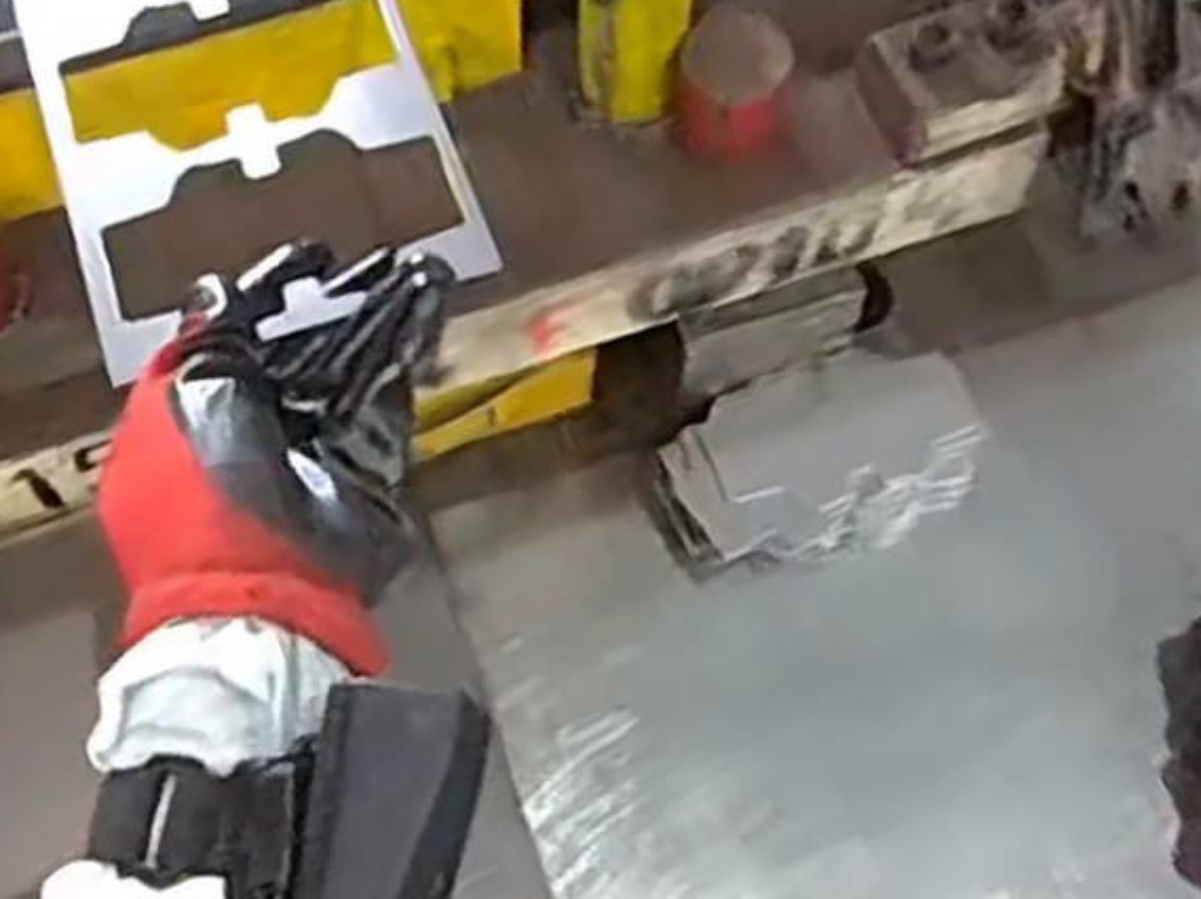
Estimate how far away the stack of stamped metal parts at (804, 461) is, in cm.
64.8
